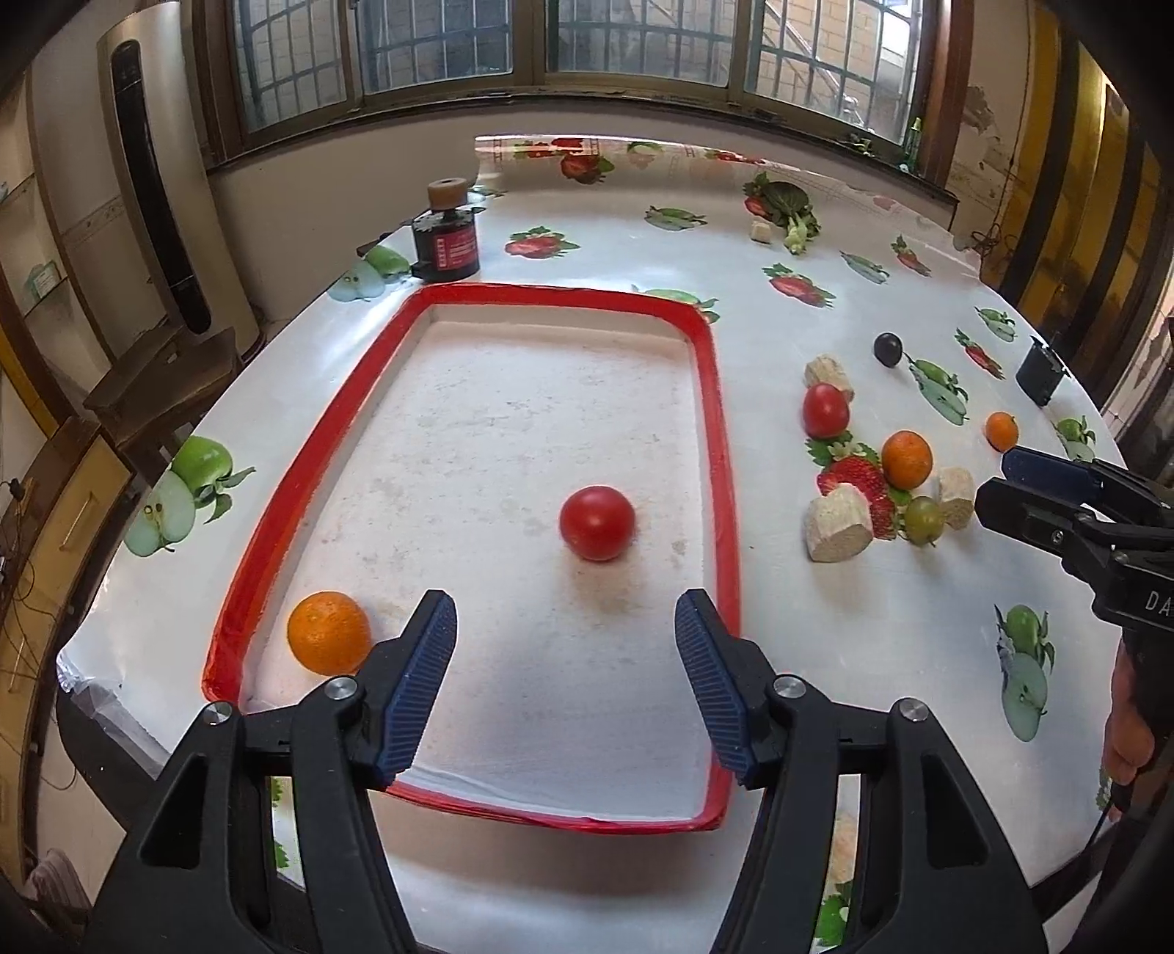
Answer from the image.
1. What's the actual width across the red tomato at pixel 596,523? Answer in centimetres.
about 3.3 centimetres
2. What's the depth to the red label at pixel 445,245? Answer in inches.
about 13.4 inches
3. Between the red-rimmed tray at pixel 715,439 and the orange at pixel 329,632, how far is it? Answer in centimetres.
about 19.5 centimetres
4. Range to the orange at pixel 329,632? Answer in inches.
about 5.8 inches
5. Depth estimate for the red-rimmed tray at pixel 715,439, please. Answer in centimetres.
about 21.8 centimetres
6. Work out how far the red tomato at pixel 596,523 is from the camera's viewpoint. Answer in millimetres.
about 182 millimetres
